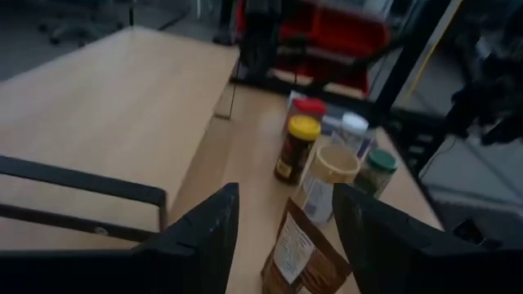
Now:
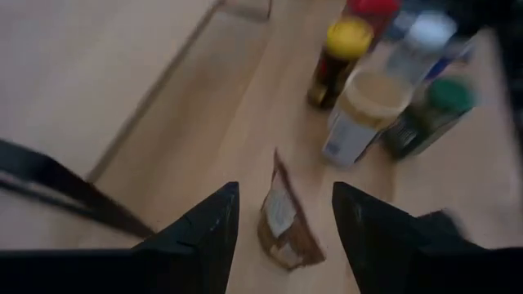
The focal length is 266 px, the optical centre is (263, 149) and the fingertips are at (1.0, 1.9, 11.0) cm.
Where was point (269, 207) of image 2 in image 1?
[278, 257]
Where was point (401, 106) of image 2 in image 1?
[357, 168]
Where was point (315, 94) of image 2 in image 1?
[281, 171]
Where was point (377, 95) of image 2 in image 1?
[338, 161]
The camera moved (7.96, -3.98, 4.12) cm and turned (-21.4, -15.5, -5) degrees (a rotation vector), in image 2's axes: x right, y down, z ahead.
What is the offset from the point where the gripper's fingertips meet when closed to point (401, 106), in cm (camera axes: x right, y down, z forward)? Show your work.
Same point in image 1: (357, 168)
Lens distortion: small
Corrected for the turn = (357, 168) rotated by (21.4, 15.5, 5) degrees = (458, 74)
Disparity in x = 458 − 401 = 57 px
Pixels from centre = 458 − 263 = 195 px
Depth = (focal length × move right − pixels from centre × move ahead) / disparity = (266 × 7.96 − 195 × 4.12) / 57 = (2117.36 − 803.4) / 57 = 1313.96 / 57 = 23.1 cm
Right of the camera ≈ 12.1 cm
Down from the camera ≈ -3.8 cm
From the fingertips = (right, down, depth) − fingertips = (12.1, -3.8, 23.1) − (1.0, 1.9, 11.0) = (11.1, -5.7, 12.1) cm
Between the fingers? no
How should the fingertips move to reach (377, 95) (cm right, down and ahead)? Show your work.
Same point in image 1: (338, 161)
Lens distortion: small
Corrected for the turn = (338, 161) rotated by (21.4, 15.5, 5) degrees = (435, 64)
Disparity in x = 435 − 377 = 58 px
Pixels from centre = 435 − 263 = 172 px
Depth = (focal length × move right − pixels from centre × move ahead) / disparity = (266 × 7.96 − 172 × 4.12) / 58 = (2117.36 − 708.64) / 58 = 1408.72 / 58 = 24.3 cm
Right of the camera = (x − centre x) × depth / focal length = (377 − 263) × 24.3 / 266 = 10.4 cm
Down from the camera = (y − centre y) × depth / focal length = (95 − 149) × 24.3 / 266 = -4.9 cm
From the fingertips = (right, down, depth) − fingertips = (10.4, -4.9, 24.3) − (1.0, 1.9, 11.0) = (9.4, -6.8, 13.3) cm
Between the fingers? no
